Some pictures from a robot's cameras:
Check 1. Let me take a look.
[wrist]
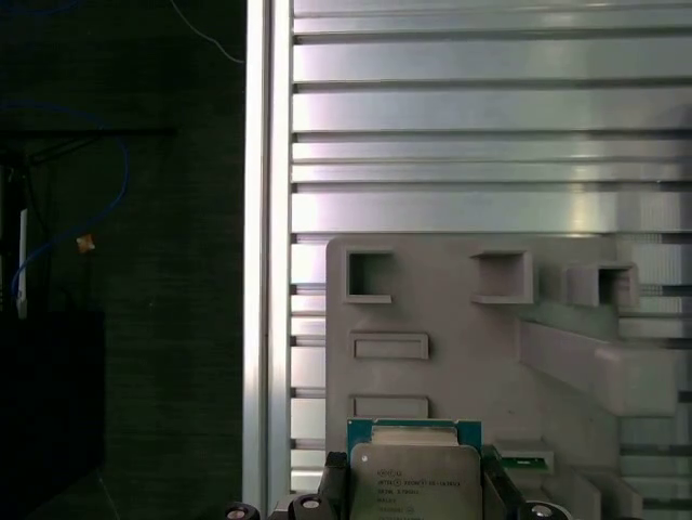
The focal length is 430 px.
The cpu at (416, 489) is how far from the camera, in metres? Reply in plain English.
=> The cpu at (416, 489) sits 0.115 m from the camera.
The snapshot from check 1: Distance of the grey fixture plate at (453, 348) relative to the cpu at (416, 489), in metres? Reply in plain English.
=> The 3D distance between the cpu at (416, 489) and the grey fixture plate at (453, 348) comes to 0.212 m.
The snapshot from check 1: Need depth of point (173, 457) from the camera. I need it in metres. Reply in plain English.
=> Point (173, 457) is at a depth of 1.163 m.
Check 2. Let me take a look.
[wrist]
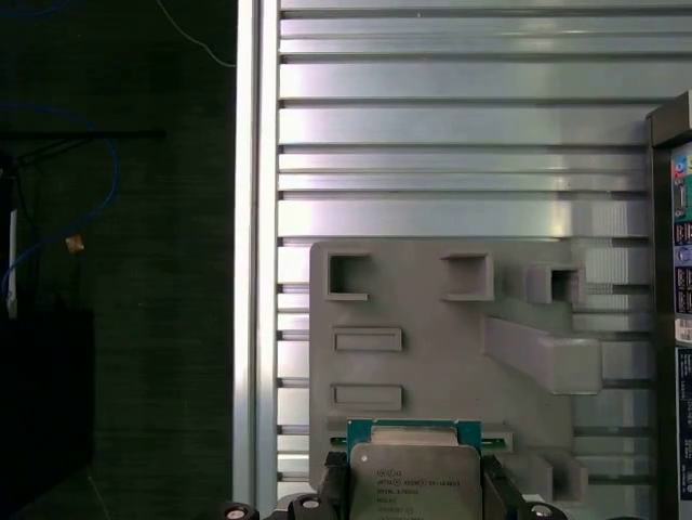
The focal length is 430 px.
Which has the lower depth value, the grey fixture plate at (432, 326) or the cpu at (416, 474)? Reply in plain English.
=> When the grey fixture plate at (432, 326) and the cpu at (416, 474) are compared by distance to the camera, the closer is the cpu.
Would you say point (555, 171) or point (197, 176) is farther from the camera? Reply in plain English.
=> Ranking point (555, 171) and point (197, 176) by depth, the farther comes out as point (197, 176).
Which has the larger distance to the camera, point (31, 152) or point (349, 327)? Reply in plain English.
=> Between point (349, 327) and point (31, 152), the one that lies farther from the camera is point (31, 152).
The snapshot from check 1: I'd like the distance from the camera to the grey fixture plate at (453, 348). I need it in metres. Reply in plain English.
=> By my estimate, the grey fixture plate at (453, 348) is 0.319 m from the camera.
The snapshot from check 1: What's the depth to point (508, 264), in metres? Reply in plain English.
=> The camera is separated from point (508, 264) by 0.307 m.
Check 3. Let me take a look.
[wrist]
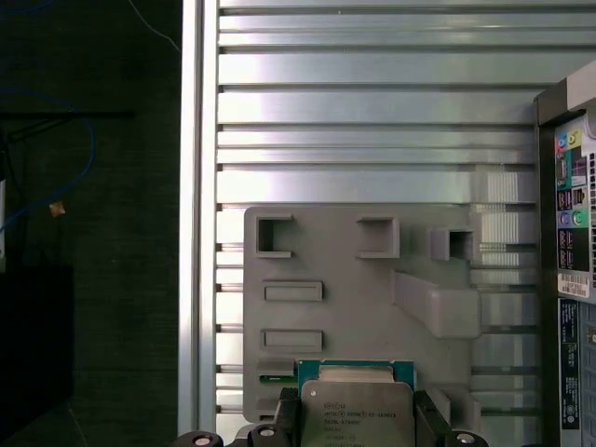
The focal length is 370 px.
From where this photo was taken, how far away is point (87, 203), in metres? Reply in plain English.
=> Point (87, 203) lies at roughly 1.209 m from the camera.
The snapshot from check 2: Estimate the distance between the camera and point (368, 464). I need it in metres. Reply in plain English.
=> Along the camera's viewing axis, point (368, 464) is 0.129 m out.
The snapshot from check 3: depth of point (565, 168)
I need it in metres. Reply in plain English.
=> Point (565, 168) has a depth from the camera of 0.327 m.
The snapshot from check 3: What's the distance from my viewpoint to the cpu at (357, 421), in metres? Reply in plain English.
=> The camera depth at the cpu at (357, 421) is 0.127 m.
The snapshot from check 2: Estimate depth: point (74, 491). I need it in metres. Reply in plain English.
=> Looking through the camera, point (74, 491) is about 1.187 m away.
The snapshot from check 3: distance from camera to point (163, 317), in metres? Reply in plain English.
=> The camera depth at point (163, 317) is 1.190 m.
